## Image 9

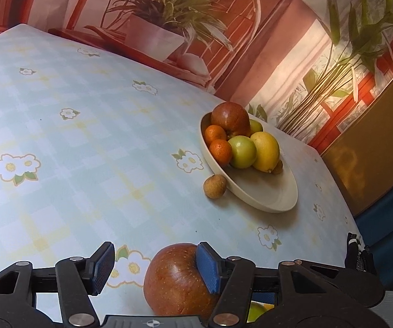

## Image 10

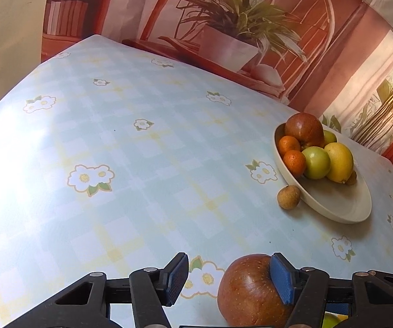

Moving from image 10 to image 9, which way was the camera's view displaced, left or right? Right
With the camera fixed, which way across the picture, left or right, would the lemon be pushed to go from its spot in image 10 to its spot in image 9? Left
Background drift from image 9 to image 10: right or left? Right
